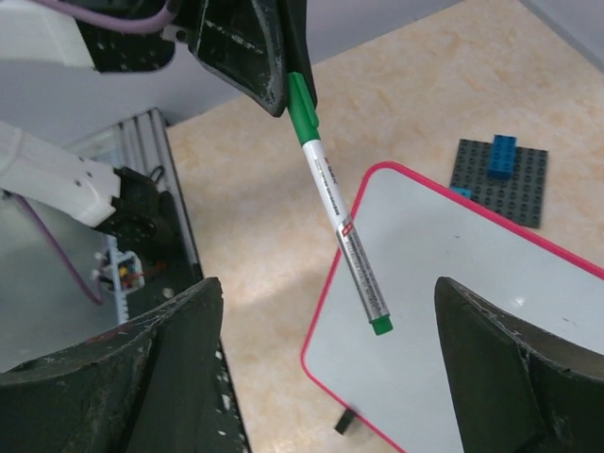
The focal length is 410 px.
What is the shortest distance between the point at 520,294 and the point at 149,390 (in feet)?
0.972

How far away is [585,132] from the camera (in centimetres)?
56.9

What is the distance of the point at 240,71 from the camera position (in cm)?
22.9

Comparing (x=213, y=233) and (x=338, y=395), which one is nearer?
(x=338, y=395)

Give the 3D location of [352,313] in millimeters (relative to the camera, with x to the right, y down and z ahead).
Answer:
(52, 89, 413)

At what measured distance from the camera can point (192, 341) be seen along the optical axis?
0.109 metres

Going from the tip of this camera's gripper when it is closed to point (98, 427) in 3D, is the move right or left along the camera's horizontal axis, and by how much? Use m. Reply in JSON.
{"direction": "left", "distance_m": 0.044}

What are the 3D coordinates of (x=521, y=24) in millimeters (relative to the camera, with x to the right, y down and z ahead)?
(397, -367, 700)

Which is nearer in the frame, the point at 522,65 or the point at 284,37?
the point at 284,37

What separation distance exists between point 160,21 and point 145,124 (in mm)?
586

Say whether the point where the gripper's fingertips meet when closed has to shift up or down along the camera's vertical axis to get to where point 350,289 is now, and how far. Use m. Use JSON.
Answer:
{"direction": "down", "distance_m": 0.041}

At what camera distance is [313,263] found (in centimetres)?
58.0

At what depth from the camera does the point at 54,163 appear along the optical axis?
467 mm

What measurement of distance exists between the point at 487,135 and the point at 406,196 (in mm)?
352

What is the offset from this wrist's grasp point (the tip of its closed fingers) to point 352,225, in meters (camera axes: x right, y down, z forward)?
(0.014, -0.022, 0.044)

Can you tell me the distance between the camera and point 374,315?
0.593ft

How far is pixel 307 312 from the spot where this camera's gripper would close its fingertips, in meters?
0.411

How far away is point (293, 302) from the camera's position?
22.07 inches

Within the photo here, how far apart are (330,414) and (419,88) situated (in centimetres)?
53.1

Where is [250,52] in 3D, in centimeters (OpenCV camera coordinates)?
(-2.7, -9.2, 21.9)

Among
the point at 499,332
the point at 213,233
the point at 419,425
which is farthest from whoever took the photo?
the point at 213,233

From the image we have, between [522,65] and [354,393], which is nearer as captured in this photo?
[354,393]

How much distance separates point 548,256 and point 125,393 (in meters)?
0.296

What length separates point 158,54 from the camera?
1.092ft

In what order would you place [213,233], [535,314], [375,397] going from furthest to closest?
[213,233], [375,397], [535,314]

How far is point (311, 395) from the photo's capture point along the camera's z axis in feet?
1.633

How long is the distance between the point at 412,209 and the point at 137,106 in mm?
650
